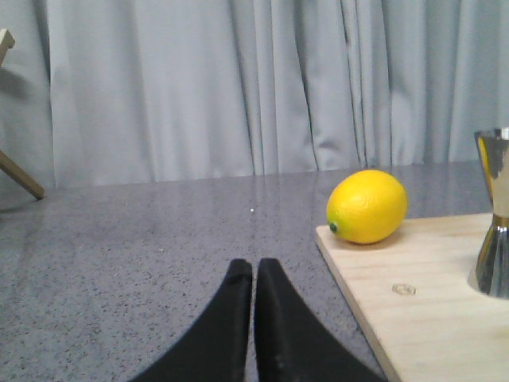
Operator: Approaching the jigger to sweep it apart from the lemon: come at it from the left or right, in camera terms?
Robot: left
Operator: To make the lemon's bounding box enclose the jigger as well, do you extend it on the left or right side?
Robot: right
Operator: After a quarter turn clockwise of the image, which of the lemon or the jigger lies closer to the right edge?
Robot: the lemon
